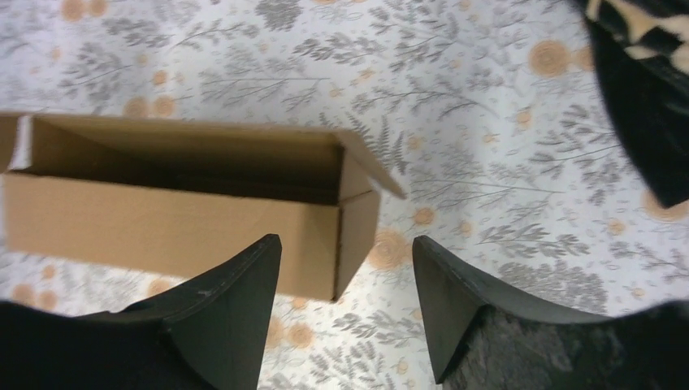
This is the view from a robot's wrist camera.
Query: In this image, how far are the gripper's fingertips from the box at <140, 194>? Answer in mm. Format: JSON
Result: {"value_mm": 164}
